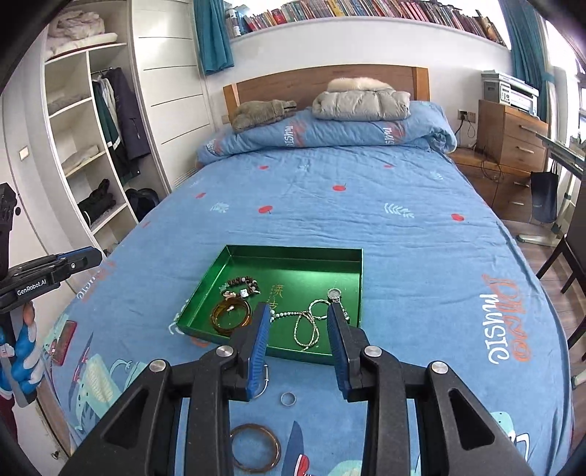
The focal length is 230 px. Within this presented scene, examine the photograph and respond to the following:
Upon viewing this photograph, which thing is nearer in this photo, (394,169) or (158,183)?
(394,169)

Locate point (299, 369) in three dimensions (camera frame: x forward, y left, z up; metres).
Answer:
(0.289, -0.002, -0.170)

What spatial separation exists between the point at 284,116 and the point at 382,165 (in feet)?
2.300

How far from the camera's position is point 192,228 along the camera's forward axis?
0.662 meters

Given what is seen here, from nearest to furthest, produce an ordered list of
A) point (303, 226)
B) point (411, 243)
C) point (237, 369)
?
point (237, 369), point (411, 243), point (303, 226)

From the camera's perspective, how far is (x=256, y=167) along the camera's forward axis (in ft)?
3.391

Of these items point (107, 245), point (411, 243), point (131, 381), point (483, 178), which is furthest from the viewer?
point (107, 245)

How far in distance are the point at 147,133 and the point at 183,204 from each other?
84.5cm

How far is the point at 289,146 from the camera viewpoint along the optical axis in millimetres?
1193

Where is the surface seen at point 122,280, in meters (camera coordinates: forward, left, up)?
(0.517, 0.521, -0.091)

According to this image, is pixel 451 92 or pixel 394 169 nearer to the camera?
pixel 394 169

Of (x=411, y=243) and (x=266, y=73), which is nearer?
(x=411, y=243)

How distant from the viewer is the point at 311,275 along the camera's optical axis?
0.428 metres

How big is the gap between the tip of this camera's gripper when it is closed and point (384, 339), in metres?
0.240

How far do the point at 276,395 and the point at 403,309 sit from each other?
0.793 feet

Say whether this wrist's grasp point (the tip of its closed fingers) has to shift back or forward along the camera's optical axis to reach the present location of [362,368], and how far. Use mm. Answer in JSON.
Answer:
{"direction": "back", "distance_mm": 55}

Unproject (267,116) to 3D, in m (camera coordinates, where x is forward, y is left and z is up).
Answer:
(1.159, 0.182, 0.784)

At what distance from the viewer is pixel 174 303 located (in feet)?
1.382

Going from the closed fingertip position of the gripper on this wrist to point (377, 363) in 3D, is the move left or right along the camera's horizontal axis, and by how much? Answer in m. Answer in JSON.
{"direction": "right", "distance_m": 0.027}

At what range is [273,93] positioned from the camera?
55.70 inches

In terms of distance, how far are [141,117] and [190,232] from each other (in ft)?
3.758

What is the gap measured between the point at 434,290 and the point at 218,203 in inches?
28.43

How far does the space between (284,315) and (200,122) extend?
187.0cm

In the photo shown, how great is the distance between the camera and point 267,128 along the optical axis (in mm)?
1181

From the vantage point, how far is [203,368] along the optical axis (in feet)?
0.217

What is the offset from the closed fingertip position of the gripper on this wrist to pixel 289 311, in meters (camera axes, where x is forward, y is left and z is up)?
(0.243, 0.017, -0.067)

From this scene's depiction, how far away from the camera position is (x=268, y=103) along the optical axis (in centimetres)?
115.4
